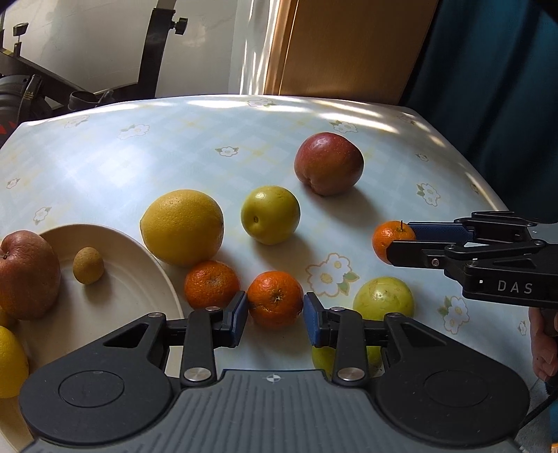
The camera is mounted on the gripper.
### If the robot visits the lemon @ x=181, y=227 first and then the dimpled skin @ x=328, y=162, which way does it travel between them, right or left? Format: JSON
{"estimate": "right"}

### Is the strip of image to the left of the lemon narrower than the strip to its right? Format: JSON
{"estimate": "yes"}

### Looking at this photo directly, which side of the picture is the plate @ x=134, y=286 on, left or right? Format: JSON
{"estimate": "left"}

